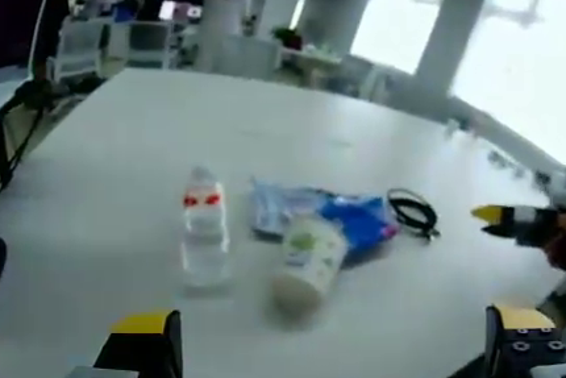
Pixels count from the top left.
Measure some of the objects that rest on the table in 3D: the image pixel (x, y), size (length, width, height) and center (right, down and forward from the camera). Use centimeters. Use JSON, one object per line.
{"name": "white plastic bottle", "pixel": [205, 257], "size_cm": [14.7, 4.8, 5.6], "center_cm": [-9.2, 3.6, 30.7]}

